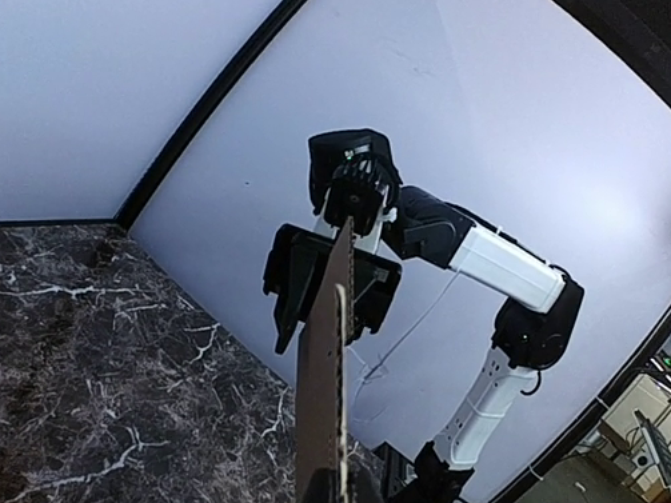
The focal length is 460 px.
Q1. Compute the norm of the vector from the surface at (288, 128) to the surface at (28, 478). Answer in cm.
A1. 74.6 centimetres.

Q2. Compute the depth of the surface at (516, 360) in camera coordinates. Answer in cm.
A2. 54.5 centimetres.

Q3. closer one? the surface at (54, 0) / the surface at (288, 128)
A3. The surface at (54, 0).

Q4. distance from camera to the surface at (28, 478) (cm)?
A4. 30.4 centimetres.

